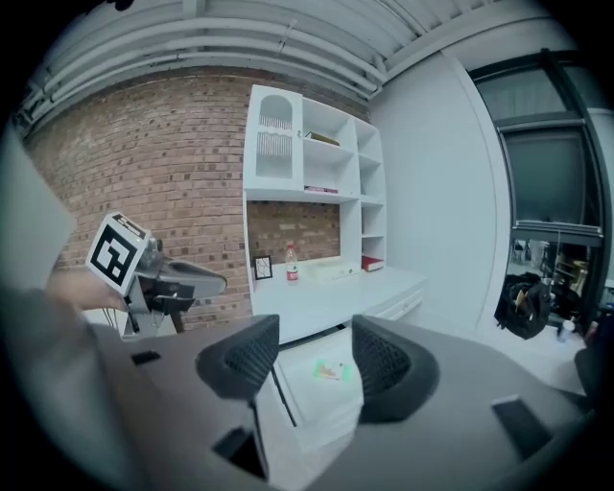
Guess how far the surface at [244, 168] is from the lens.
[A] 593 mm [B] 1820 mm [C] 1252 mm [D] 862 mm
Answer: A
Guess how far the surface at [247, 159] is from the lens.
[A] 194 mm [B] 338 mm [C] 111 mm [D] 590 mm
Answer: D
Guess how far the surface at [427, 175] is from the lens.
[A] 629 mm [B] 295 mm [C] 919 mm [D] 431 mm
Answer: C
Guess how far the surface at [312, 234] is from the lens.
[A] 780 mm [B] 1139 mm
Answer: B
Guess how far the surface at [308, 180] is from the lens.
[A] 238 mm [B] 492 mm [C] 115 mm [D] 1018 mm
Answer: D
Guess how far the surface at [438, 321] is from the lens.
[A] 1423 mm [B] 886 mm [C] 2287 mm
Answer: B
